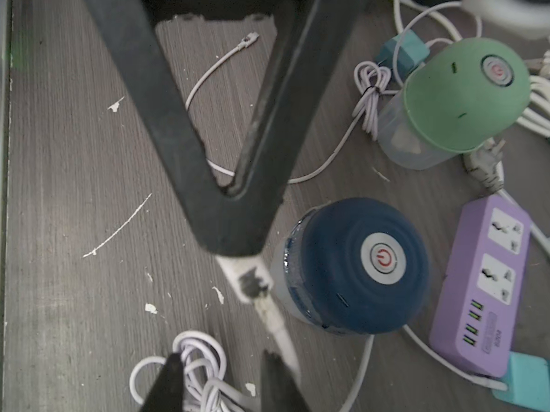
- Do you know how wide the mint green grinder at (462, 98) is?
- I'd say 7.9 centimeters.
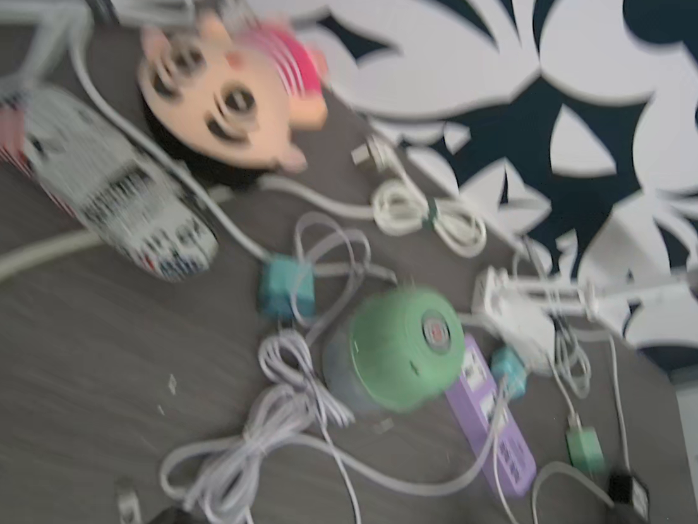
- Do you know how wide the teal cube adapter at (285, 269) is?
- I'd say 4.5 centimeters.
